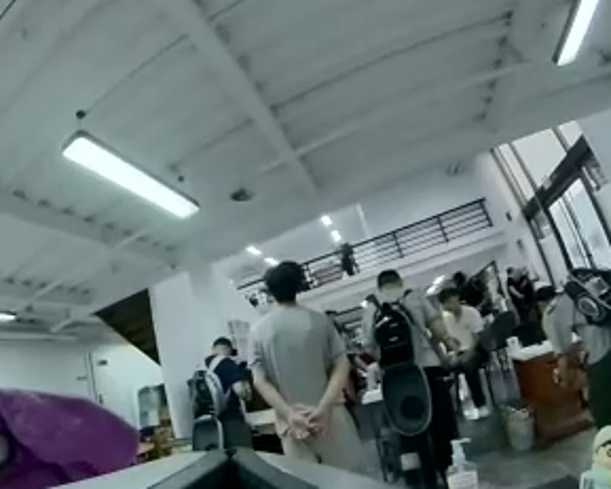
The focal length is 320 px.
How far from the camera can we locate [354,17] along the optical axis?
174.8 centimetres

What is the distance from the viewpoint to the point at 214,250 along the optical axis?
11.757 feet

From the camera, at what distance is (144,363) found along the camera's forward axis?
15.414ft

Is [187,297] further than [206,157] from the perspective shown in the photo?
Yes

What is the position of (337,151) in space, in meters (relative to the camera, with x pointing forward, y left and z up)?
(2.934, -0.295, 0.835)

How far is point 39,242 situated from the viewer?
2445 millimetres

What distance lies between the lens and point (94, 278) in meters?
3.559

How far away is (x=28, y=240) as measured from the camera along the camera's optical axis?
2.351 metres

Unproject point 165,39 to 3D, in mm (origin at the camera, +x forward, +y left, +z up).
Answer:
(1458, 665, 1097)

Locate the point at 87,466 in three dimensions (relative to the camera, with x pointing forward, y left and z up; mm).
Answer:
(147, 139, -145)

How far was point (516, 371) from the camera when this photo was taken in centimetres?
244.0

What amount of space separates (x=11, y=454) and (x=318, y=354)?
5.418 feet

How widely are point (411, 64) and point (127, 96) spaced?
1.895 meters

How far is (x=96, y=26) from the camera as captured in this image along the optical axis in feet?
3.998

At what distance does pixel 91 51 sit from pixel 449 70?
241.3cm

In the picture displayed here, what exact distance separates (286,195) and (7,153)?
8.283 ft

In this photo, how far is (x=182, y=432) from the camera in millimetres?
3160

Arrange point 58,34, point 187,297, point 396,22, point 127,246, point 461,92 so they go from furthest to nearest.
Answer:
point 187,297 → point 127,246 → point 461,92 → point 396,22 → point 58,34

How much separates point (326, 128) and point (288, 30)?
0.979 m

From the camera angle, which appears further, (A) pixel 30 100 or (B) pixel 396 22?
(B) pixel 396 22

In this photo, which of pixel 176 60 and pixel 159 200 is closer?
pixel 176 60

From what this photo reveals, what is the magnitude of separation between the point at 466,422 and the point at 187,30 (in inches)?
134.45

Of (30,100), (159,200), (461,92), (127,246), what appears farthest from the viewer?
(127,246)
